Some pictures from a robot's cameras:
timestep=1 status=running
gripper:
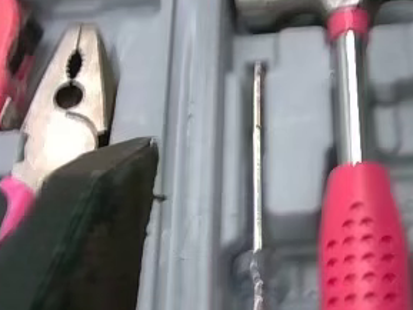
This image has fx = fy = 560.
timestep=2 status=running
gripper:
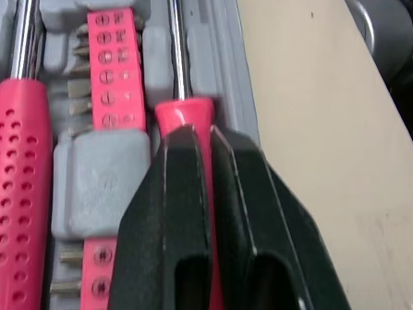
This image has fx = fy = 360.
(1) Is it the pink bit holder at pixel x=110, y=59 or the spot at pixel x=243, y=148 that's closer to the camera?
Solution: Looks like the spot at pixel x=243, y=148.
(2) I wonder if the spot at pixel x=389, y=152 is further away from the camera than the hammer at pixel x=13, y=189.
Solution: yes
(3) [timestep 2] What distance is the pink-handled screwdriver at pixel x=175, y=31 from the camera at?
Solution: Looks like 4.7 inches.
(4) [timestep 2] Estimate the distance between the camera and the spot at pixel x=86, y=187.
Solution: Estimated at 3.7 inches.
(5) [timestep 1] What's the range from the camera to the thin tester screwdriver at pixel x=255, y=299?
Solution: The depth is 5.8 inches.
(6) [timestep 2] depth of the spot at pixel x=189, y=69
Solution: 4.5 inches or so.
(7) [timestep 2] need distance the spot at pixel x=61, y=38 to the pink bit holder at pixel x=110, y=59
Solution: Straight line: 1.0 inches.
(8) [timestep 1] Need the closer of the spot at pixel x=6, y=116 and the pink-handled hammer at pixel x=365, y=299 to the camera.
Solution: I'd say the pink-handled hammer at pixel x=365, y=299.
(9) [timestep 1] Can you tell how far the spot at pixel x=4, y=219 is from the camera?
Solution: Roughly 6.4 inches from the viewpoint.
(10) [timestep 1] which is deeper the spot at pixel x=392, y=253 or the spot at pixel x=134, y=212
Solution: The spot at pixel x=392, y=253, it's more distant.
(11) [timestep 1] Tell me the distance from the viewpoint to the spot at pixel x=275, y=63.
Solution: Roughly 6.8 inches from the viewpoint.
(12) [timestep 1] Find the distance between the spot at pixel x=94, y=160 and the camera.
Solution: It's about 3.4 inches away.
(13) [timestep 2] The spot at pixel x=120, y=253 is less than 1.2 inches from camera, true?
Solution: no
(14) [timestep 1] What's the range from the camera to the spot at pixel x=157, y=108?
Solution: I'd estimate 6.8 inches.
